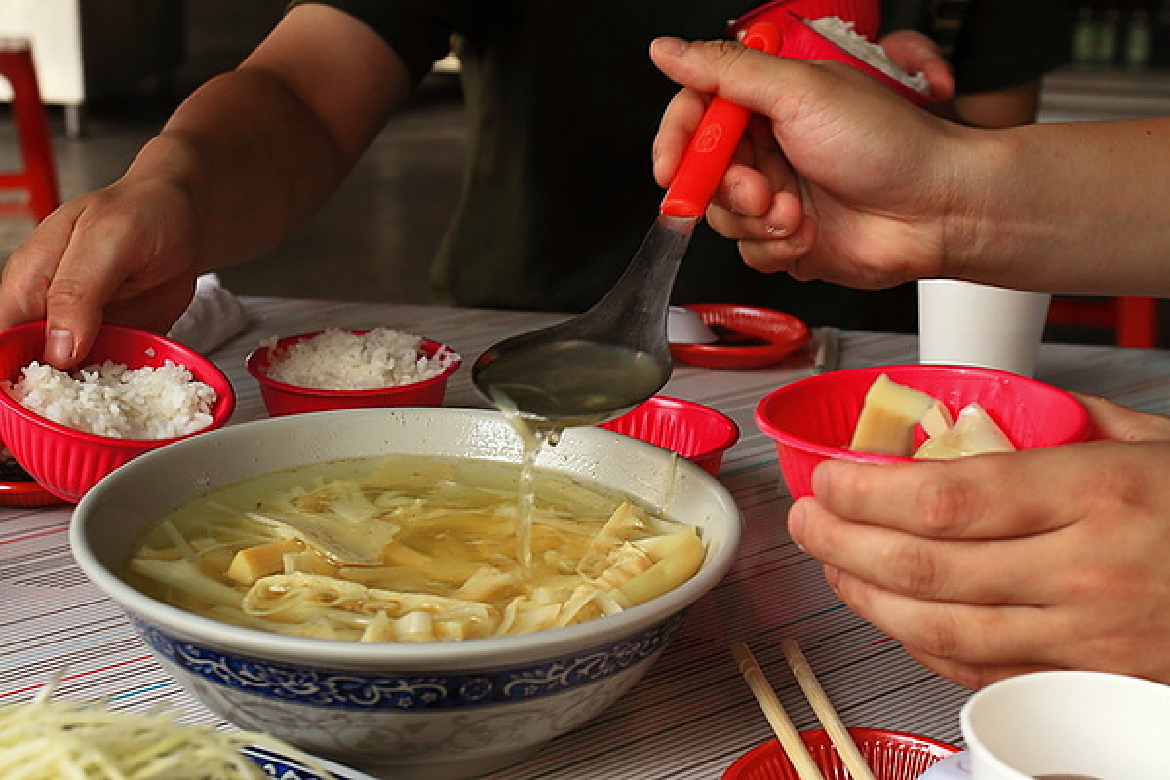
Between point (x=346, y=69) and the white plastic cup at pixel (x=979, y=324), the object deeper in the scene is point (x=346, y=69).
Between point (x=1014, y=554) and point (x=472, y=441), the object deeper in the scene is point (x=472, y=441).
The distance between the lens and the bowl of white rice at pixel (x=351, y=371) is 0.967 m.
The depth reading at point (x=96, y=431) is 0.864 m.
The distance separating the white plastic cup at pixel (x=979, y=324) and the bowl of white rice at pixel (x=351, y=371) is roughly 0.324 m.
